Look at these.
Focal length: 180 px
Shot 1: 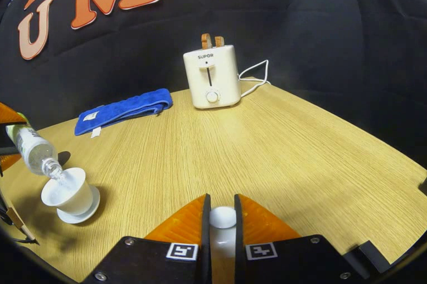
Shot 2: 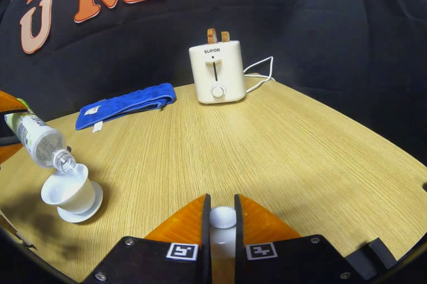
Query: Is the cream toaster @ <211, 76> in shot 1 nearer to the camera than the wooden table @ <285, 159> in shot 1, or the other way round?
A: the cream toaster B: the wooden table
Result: B
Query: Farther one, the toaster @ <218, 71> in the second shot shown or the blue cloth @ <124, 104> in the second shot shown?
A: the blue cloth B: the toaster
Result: A
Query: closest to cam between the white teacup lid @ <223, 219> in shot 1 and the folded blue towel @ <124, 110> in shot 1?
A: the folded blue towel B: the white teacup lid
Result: B
